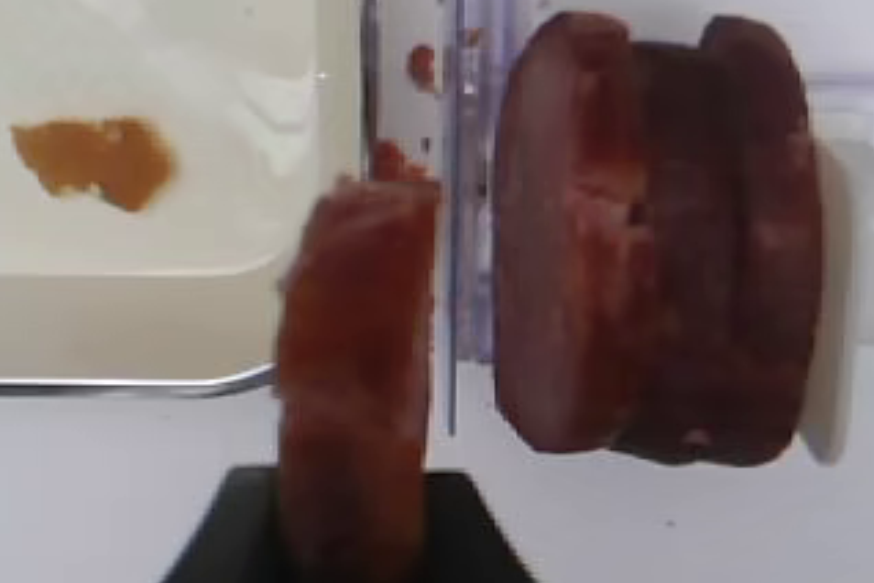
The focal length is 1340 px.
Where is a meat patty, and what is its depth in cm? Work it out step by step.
Location: (575, 254)
Edges: (572, 14), (578, 449)
Size in pixels = √((578 − 572)² + (449 − 14)²) = 435 px
Physical size ≈ 5.7 cm
Distance = focal length × physical size ÷ size in pixels = 1340 × 5.7 ÷ 435 = 17.6 cm
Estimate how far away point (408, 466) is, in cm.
9.6
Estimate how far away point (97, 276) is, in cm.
22.6
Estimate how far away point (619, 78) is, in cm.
16.5
